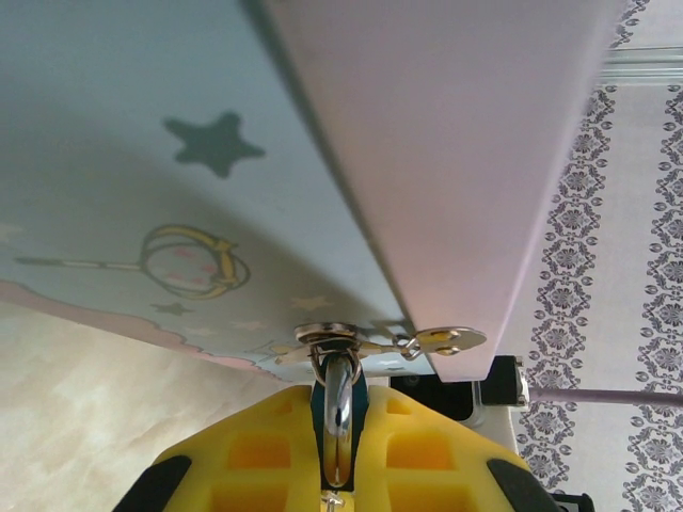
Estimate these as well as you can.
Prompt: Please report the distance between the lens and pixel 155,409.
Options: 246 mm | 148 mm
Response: 148 mm

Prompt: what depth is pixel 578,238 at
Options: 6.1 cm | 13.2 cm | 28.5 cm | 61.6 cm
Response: 61.6 cm

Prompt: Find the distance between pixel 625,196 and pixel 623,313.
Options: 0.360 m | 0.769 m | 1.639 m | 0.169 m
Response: 0.169 m

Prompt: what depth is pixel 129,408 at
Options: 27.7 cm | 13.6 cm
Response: 13.6 cm

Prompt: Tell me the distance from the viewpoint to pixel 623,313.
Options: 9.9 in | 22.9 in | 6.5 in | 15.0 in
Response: 22.9 in

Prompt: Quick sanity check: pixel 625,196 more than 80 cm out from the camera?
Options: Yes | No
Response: No

